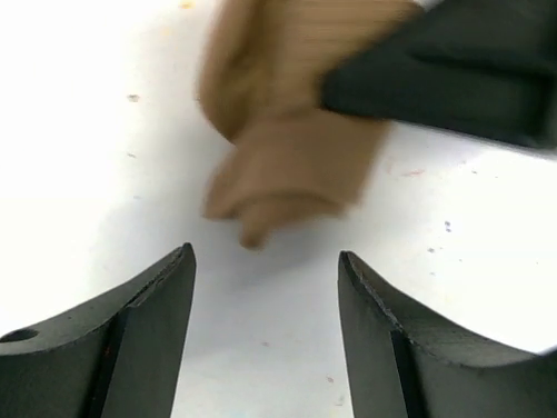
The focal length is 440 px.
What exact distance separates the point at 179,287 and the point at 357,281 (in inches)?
2.05

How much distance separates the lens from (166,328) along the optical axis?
0.379 ft

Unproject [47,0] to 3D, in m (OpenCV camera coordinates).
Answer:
(-0.085, -0.076, 0.158)

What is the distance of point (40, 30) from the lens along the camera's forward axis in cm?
15.9

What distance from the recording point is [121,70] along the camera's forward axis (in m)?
0.170

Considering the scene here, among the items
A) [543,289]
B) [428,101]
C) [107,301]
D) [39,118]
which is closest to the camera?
[107,301]

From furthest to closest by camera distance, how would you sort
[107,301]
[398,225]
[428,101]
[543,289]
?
[543,289] → [398,225] → [428,101] → [107,301]

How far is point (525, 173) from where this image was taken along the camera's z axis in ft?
0.826

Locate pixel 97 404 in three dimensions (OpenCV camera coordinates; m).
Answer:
(-0.031, 0.034, 0.075)

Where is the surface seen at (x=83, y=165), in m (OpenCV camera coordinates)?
(-0.076, -0.017, 0.171)

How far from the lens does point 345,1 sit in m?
0.152

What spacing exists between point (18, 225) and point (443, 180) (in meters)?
0.200

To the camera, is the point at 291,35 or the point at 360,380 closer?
the point at 360,380

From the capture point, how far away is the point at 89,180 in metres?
0.173

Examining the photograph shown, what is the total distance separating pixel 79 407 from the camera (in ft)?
0.224

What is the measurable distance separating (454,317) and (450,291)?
0.054ft

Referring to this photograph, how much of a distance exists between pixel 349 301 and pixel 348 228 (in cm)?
9.3

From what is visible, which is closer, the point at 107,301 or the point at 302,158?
the point at 107,301

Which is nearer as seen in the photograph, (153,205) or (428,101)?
(428,101)

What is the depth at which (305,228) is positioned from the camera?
0.684 ft

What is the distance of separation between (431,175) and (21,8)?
19.6 centimetres

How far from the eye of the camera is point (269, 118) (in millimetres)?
162

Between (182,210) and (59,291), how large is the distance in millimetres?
59
